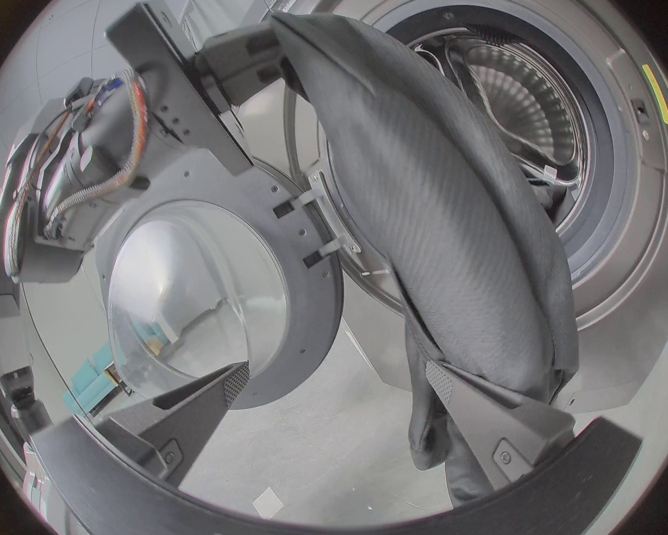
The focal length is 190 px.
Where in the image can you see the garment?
(452, 227)

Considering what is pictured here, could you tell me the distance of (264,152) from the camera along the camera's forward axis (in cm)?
28.0

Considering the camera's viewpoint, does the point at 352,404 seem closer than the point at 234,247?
No

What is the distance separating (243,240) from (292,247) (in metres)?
0.066

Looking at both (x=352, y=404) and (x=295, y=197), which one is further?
(x=352, y=404)

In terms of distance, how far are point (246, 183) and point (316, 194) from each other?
0.095m

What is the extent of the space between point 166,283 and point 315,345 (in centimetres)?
24.8

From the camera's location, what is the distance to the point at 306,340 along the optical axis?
279mm

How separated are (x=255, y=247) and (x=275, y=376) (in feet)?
0.690

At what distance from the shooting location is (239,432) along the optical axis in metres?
0.505

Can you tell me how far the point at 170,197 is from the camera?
206 mm

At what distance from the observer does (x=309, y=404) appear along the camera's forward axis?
1.740 ft

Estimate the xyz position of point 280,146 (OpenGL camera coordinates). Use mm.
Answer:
(-81, 183, -254)

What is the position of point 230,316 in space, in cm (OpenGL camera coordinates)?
(-15.4, -7.4, -26.1)

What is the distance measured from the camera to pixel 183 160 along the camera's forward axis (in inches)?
7.82

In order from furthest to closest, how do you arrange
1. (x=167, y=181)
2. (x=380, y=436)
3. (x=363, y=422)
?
(x=363, y=422)
(x=380, y=436)
(x=167, y=181)

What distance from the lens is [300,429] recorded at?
449 mm

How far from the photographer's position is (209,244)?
8.97 inches
